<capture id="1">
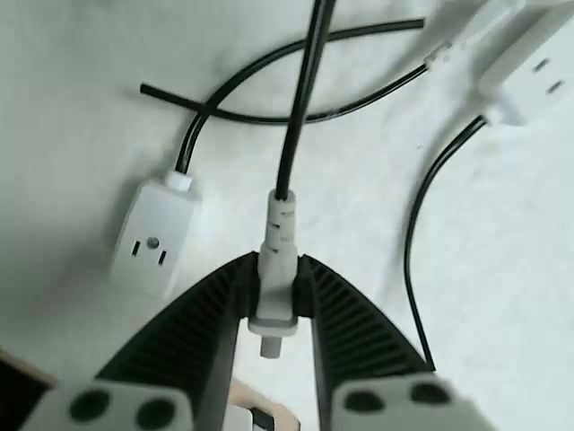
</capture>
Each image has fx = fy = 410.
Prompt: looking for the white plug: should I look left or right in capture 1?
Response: left

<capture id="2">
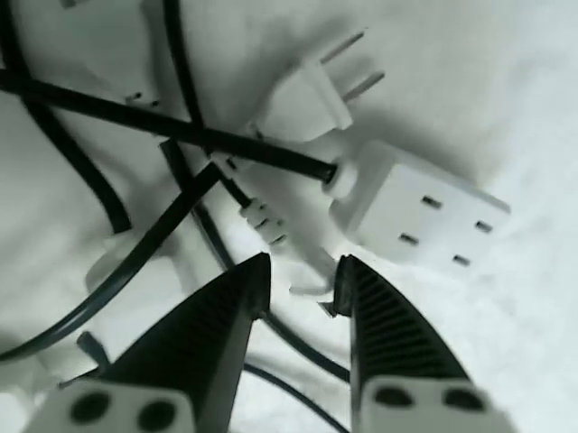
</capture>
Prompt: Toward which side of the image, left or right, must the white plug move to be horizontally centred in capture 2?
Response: left

